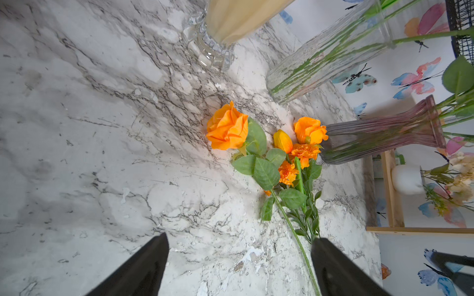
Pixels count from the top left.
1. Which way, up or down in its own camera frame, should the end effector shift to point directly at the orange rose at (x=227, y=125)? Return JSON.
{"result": "up"}
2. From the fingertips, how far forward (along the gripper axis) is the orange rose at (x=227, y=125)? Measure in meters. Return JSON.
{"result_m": 0.144}
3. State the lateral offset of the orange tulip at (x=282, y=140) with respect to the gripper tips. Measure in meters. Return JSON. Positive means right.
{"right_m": 0.079}
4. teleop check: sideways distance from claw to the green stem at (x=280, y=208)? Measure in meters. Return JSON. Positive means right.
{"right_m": 0.072}
